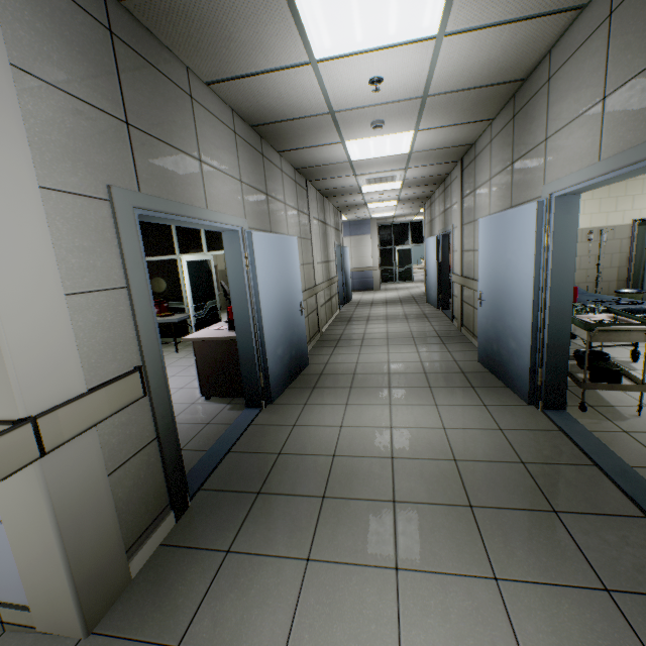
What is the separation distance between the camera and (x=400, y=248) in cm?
1772

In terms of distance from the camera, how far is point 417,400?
148 inches

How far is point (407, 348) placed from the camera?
227 inches

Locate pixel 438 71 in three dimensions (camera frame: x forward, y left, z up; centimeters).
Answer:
(297, -106, 231)

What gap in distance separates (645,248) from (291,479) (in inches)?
267

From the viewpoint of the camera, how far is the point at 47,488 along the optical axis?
141cm

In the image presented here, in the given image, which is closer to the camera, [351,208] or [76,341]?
[76,341]

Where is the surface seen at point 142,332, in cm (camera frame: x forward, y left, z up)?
(199, 111, -6)

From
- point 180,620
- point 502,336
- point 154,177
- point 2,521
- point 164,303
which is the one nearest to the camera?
point 2,521

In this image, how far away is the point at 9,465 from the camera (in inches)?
49.1

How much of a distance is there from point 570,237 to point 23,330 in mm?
3878

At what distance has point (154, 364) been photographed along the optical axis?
2078 mm

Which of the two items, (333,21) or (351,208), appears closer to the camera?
(333,21)

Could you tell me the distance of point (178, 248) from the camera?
7480 millimetres

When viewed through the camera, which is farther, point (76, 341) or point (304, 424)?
point (304, 424)

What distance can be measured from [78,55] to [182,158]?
862mm

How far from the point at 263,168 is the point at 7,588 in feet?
14.3

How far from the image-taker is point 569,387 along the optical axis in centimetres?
376

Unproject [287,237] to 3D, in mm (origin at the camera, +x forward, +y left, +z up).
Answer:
(4484, 497, 1184)

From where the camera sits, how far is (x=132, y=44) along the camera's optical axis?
2.04m

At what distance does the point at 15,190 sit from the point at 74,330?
64cm

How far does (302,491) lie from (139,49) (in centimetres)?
323

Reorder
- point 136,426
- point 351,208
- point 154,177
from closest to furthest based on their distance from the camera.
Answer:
point 136,426 → point 154,177 → point 351,208
